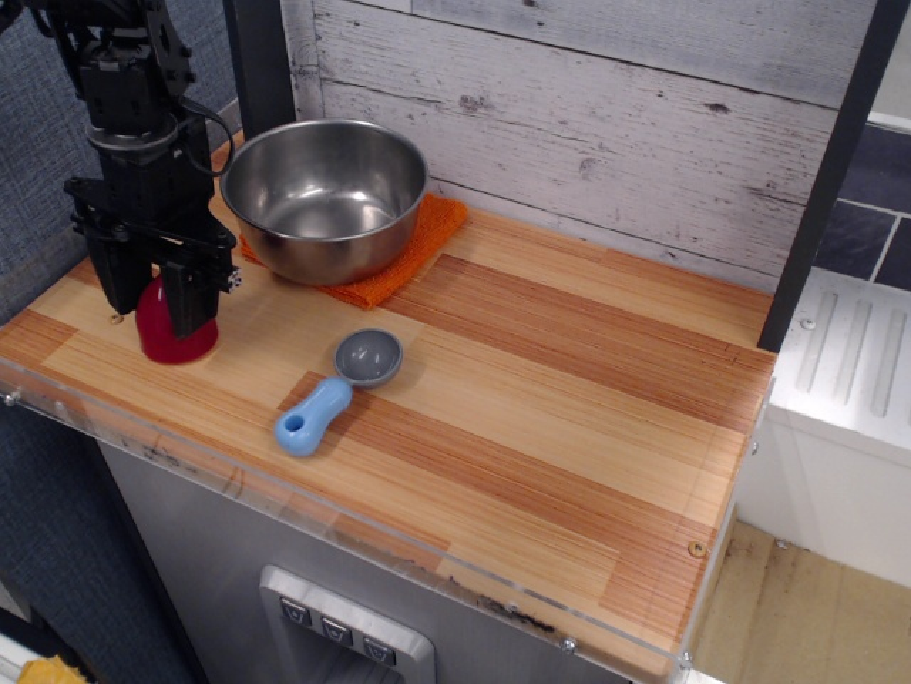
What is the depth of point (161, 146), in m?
0.393
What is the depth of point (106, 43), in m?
0.385
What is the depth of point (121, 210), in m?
0.418
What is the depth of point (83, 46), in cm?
38.6
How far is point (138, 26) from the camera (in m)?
0.356
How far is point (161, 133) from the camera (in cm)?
39.5
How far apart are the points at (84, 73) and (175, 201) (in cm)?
7.3
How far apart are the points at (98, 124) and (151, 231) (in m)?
0.055
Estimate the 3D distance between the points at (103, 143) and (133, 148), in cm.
1.3
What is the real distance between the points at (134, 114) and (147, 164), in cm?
2.4
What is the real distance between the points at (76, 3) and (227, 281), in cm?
14.1
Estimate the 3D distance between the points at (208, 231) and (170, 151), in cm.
4.1
